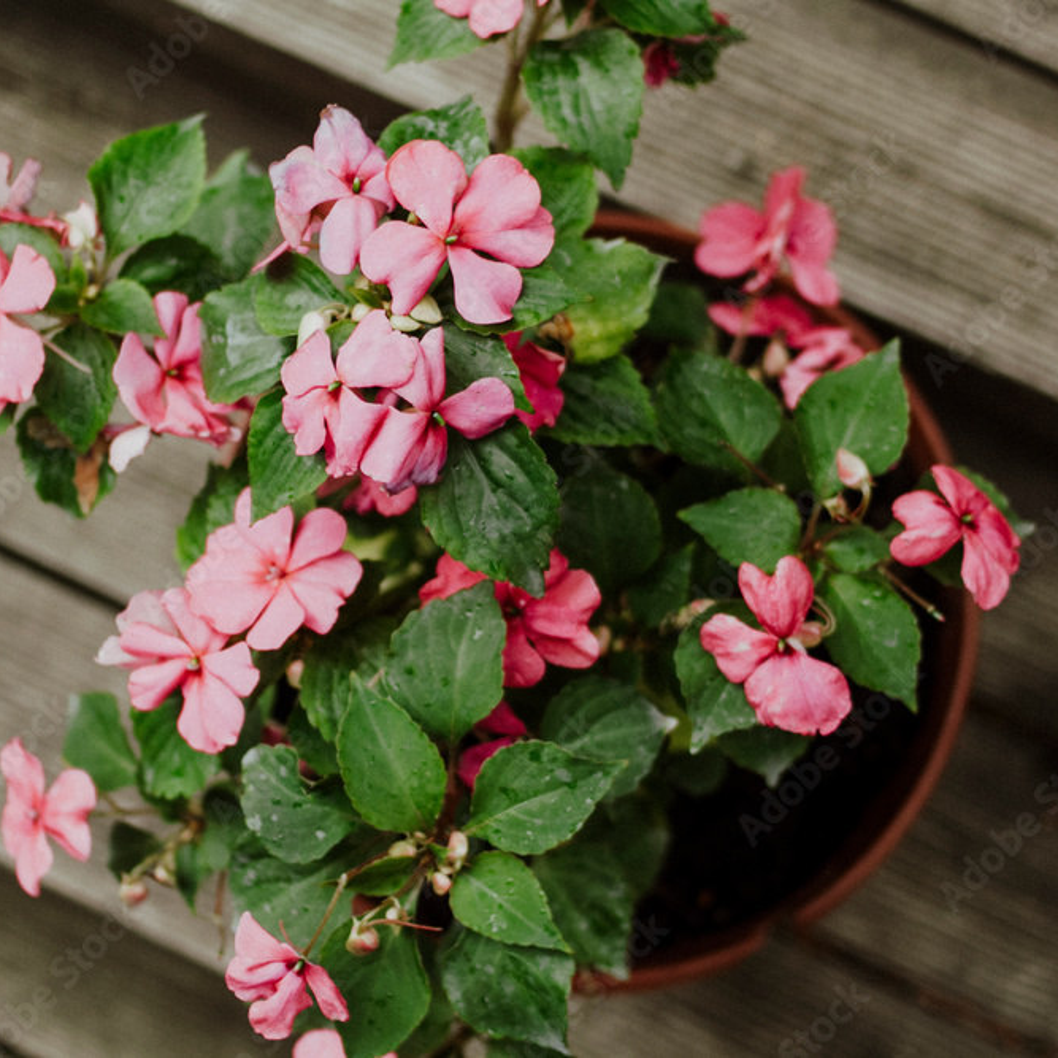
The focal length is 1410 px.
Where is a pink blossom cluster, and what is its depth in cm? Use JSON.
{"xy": [432, 224], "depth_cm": 35.4}
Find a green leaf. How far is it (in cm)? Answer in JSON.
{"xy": [495, 506], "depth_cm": 36.6}
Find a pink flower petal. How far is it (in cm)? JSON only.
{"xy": [798, 693], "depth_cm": 38.3}
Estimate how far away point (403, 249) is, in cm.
35.3
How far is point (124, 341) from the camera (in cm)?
40.1
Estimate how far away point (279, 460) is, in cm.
37.2
